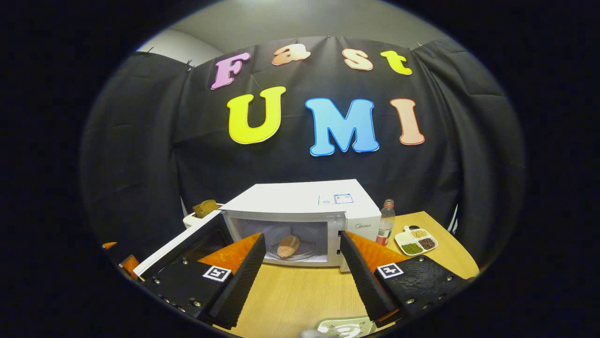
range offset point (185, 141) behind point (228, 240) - 38cm
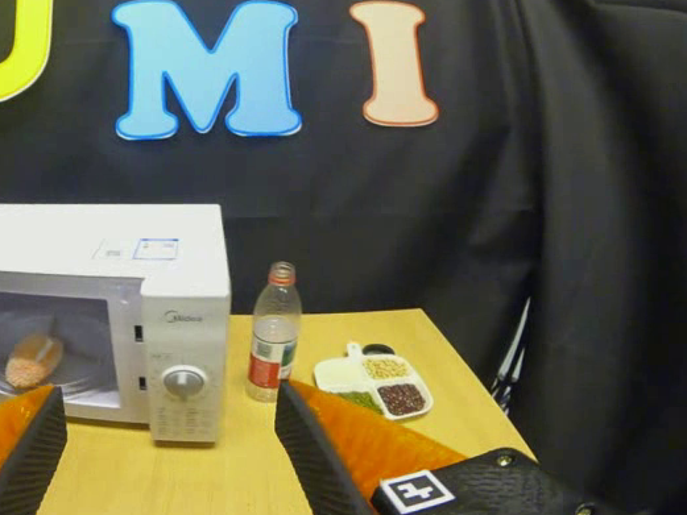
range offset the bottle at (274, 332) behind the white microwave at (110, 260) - 15cm
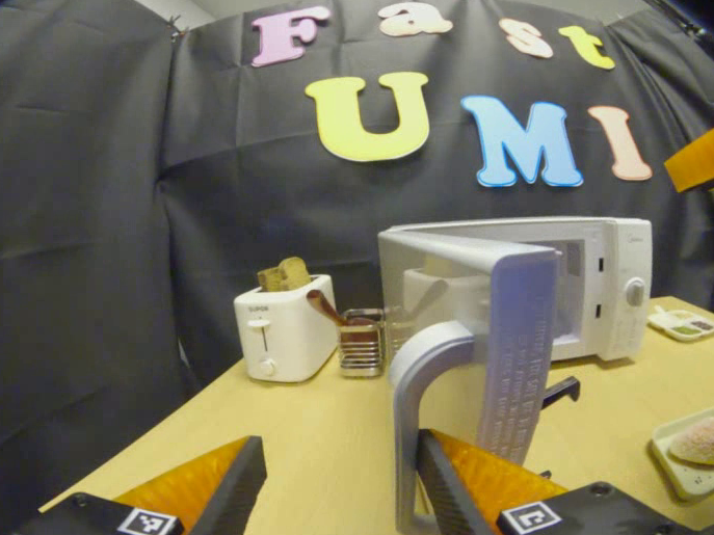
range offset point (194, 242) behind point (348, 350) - 33cm
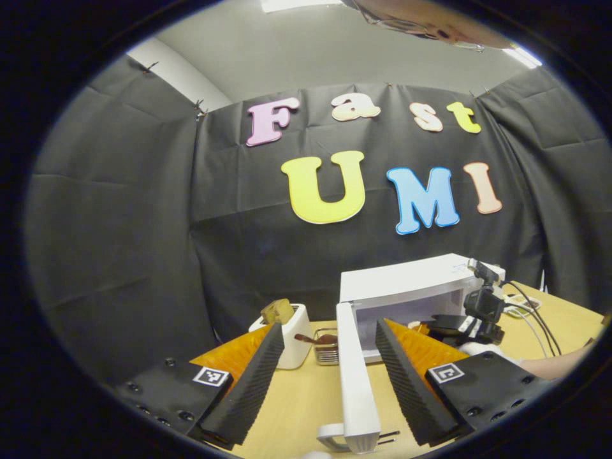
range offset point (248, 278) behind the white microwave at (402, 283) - 39cm
